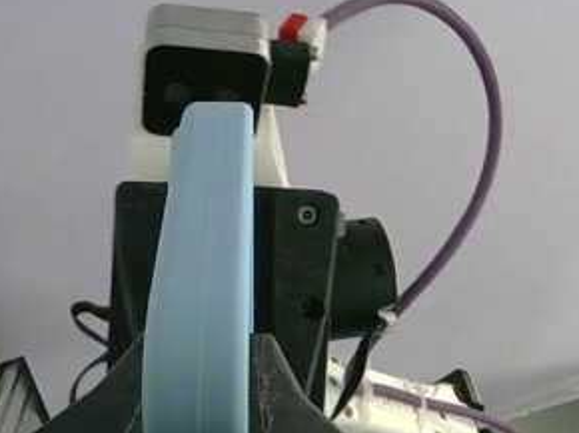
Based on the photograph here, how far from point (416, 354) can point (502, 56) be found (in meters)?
0.374

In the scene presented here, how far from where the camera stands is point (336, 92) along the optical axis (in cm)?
83.8

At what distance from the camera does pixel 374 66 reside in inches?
32.91

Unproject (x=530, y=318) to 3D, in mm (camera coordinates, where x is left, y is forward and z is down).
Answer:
(-301, 1001, 129)

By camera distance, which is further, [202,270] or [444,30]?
[444,30]

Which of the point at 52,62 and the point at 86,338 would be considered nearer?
the point at 52,62

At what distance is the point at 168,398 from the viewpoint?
8.9cm

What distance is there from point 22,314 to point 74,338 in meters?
0.065

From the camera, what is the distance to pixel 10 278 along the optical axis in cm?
83.3

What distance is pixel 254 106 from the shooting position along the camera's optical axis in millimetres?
274

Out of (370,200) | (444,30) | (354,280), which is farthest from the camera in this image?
(370,200)

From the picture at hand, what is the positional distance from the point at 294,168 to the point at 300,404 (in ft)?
2.500

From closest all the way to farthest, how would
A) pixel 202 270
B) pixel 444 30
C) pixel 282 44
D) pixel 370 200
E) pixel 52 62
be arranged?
1. pixel 202 270
2. pixel 282 44
3. pixel 52 62
4. pixel 444 30
5. pixel 370 200

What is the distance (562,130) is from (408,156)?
0.589ft

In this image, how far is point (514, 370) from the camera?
1029 mm

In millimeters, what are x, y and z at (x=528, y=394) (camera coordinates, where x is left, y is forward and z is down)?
(-315, 1048, 236)

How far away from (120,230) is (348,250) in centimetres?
13.2

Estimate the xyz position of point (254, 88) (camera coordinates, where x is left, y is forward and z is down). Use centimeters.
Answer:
(1.2, 26.7, -4.3)

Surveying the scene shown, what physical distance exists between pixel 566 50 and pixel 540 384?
437 millimetres

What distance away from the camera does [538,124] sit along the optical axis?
0.898 m

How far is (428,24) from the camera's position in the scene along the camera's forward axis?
82.9 cm

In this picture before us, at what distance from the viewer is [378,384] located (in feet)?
1.636

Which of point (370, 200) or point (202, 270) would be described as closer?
point (202, 270)
